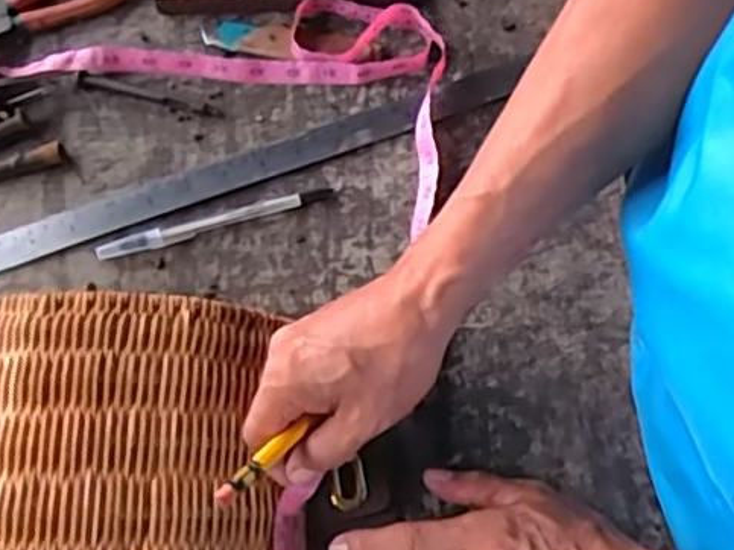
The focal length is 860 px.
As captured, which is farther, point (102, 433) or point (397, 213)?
point (397, 213)

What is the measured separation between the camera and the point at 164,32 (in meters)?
0.620

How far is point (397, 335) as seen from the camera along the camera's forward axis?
40.3 centimetres

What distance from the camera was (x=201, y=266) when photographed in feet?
1.786

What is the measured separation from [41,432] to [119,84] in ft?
0.888

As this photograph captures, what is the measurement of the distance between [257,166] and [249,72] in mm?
78

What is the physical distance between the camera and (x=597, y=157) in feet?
1.281

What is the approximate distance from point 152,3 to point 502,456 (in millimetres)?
405

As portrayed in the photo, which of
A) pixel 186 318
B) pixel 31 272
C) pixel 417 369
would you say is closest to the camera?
pixel 417 369

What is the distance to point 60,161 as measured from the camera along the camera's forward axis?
1.865 feet

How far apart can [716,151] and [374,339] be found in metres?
0.170

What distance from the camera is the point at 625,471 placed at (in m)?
0.497

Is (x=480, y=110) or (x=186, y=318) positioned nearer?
(x=186, y=318)

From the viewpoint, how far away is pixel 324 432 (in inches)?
16.89

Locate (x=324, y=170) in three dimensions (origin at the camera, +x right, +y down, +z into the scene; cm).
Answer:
(-2.8, -7.0, 57.2)

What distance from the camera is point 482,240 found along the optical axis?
0.396m

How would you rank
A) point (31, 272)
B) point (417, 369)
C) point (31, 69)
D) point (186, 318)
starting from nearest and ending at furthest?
point (417, 369) < point (186, 318) < point (31, 272) < point (31, 69)

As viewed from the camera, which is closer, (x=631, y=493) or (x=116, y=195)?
(x=631, y=493)

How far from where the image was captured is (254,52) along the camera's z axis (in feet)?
2.008

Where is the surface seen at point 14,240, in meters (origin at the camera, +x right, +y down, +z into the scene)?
(-0.223, -0.022, 0.543)

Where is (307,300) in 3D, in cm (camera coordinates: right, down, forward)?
(-3.7, 1.5, 53.6)

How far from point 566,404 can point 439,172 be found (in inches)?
6.60

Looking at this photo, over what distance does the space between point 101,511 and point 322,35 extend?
0.362m
